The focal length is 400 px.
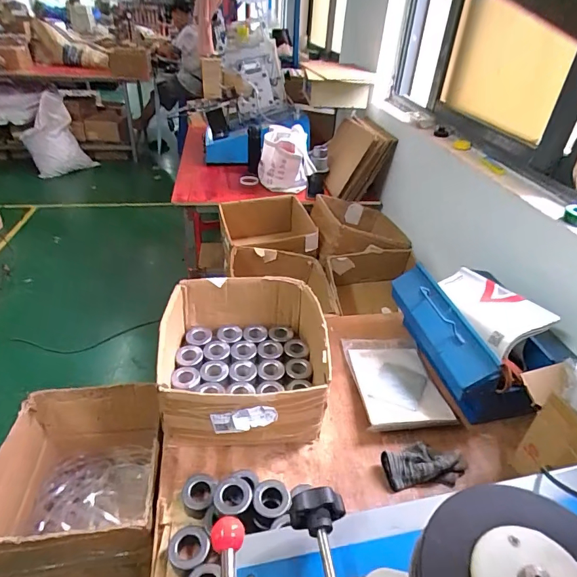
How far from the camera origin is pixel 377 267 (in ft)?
4.943

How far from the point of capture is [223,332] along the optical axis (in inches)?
39.27

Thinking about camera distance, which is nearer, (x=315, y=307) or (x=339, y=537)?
(x=339, y=537)

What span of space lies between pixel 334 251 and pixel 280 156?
19.43 inches

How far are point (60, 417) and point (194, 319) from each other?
0.366 metres

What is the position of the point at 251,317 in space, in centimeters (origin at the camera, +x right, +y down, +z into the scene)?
(-9.2, 7.1, 100.3)

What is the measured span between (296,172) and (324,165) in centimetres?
15.1

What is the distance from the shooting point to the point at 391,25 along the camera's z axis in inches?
58.18

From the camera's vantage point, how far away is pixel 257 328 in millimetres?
1016

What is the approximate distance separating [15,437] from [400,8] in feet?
5.746

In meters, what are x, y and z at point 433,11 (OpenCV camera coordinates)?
(0.554, -1.056, 1.540)

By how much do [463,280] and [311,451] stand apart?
0.555m

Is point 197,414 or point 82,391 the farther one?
point 82,391

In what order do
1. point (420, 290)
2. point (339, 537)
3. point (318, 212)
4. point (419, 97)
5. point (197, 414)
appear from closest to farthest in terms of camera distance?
point (339, 537), point (197, 414), point (420, 290), point (318, 212), point (419, 97)

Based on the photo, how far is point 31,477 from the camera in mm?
841

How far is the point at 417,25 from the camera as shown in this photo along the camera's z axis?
1.531 metres

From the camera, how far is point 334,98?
1.729 m

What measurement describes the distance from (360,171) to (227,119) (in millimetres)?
827

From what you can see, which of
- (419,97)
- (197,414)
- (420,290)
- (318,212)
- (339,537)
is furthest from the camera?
(419,97)

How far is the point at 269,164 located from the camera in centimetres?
167.5

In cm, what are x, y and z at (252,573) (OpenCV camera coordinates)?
(-4.2, 32.7, 46.4)

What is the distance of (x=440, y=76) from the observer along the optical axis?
4.404 ft

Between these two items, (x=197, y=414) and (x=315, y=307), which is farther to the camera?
(x=315, y=307)
